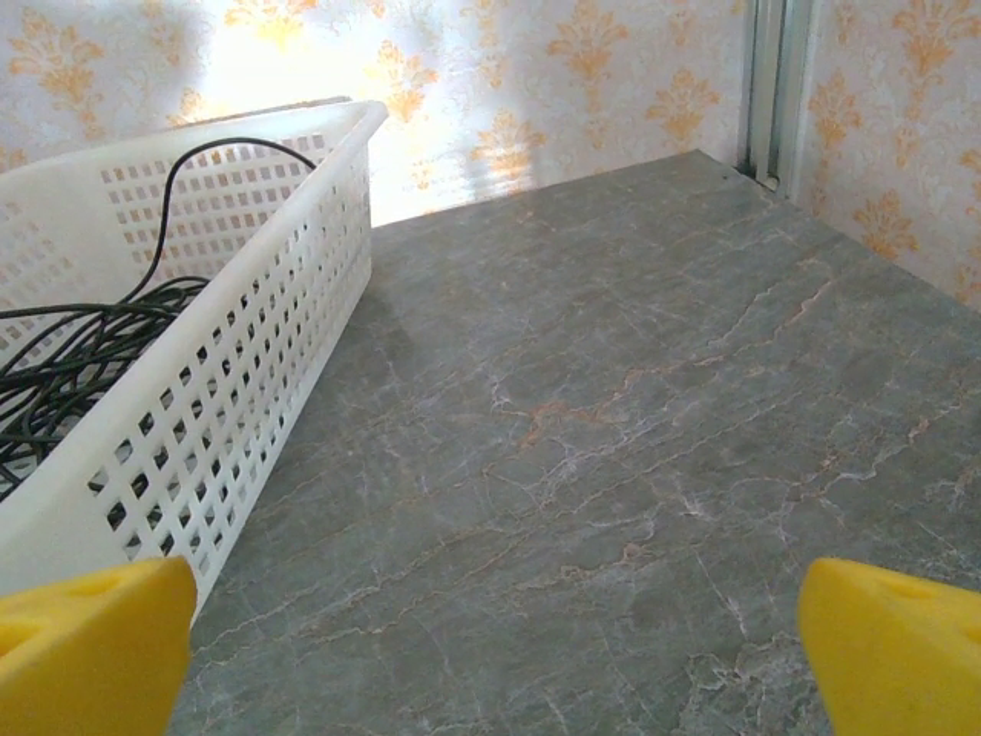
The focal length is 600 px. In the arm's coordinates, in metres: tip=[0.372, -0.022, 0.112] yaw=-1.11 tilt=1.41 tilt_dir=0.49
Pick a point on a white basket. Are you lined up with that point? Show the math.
White basket: at (230, 399)
Going straight down, the gripper lands: below the picture
Gap right in the picture ≈ -0.101 m
Gap up in the picture ≈ 0.107 m
Picture right, in the arm's axes = (cos(yaw), sin(yaw)) = (cos(-1.11), sin(-1.11)) = (0.445, -0.896)
Picture up, in the arm's axes = (-sin(yaw), cos(yaw)) = (0.896, 0.445)
Move = gap right × picture right + gap up × picture up = -0.101 × (0.445, -0.896) + 0.107 × (0.896, 0.445) = (0.051, 0.138) m
New position = tip + move = (0.372, -0.022) + (0.051, 0.138) = (0.423, 0.116) m
Distance to move = √(0.051² + 0.138²) = 0.147 m
Lined up (within 0.02 m)? 0.147 ≥ 0.02, so no
